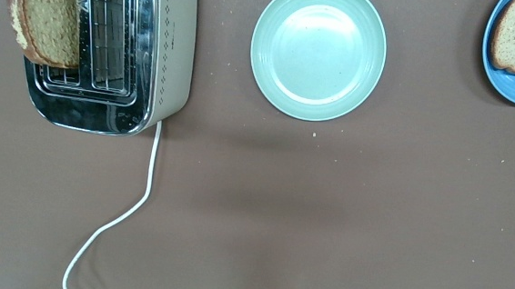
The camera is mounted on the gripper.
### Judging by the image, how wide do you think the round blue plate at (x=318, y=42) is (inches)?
That'd be about 7.8 in.

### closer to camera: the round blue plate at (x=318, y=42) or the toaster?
The toaster is nearer.

